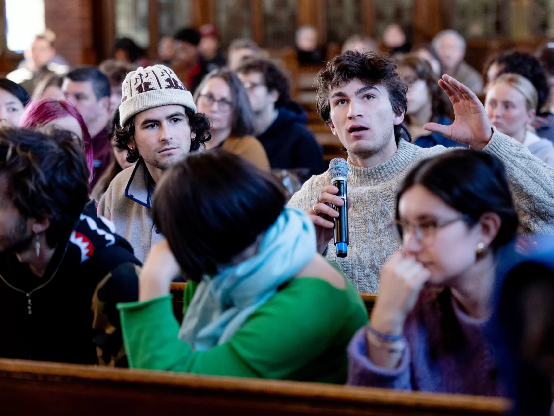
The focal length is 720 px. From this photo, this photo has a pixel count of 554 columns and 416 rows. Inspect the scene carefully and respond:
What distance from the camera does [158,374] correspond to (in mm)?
1224

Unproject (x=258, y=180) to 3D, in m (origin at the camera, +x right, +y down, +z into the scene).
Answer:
(-0.04, -0.05, 1.42)

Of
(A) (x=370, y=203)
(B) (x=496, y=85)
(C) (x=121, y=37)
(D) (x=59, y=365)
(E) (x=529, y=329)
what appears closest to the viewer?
(E) (x=529, y=329)

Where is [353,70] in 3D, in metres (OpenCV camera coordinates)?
(0.24, -0.43, 2.29)

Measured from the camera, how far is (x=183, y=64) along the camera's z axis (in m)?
8.17

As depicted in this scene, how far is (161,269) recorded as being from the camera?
147 centimetres

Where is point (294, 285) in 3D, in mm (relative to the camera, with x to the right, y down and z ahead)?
(35, 150, 1407)

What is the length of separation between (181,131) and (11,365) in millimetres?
1344

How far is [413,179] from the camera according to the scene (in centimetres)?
141

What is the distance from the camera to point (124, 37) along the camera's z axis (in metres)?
9.35

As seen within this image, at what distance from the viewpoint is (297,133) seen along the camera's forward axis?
443 centimetres

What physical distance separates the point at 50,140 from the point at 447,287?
38.0 inches

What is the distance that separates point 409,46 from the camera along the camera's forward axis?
368 inches

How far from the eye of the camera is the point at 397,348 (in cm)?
130

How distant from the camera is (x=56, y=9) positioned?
10585 millimetres

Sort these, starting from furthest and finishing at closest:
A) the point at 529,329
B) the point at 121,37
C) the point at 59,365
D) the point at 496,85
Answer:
the point at 121,37 → the point at 496,85 → the point at 59,365 → the point at 529,329

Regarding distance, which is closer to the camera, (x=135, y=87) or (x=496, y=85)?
(x=135, y=87)

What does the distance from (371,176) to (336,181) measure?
12.5 inches

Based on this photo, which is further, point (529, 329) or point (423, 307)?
point (423, 307)

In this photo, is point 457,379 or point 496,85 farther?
point 496,85

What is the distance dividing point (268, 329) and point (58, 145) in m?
0.72

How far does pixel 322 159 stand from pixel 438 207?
10.1ft

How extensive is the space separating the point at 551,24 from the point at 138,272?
9533 mm
